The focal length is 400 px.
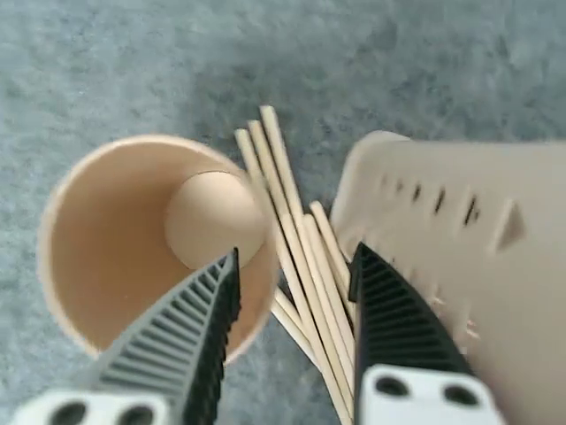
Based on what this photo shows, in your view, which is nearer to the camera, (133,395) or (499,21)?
(133,395)

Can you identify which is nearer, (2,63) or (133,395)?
(133,395)

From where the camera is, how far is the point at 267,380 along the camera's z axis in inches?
9.20

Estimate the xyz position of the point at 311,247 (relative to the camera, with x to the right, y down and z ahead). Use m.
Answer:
(0.017, 0.018, 0.223)

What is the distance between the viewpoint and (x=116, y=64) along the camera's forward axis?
21.5 cm

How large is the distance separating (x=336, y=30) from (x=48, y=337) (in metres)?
0.238

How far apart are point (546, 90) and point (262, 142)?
152 mm

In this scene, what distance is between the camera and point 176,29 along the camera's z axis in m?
0.214

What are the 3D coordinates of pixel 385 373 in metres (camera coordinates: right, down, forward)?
(0.020, 0.031, 0.078)

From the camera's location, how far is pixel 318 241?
222 mm

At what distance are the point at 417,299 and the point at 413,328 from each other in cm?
1.2

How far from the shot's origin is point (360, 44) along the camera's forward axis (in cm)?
21.9

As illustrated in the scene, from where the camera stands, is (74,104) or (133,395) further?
(74,104)

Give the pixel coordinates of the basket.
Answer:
[459, 222]

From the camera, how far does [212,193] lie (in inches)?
8.49

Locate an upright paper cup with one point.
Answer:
[116,238]

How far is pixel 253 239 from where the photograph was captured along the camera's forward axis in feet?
0.724

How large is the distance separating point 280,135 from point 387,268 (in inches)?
4.66

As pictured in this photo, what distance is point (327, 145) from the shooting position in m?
0.226
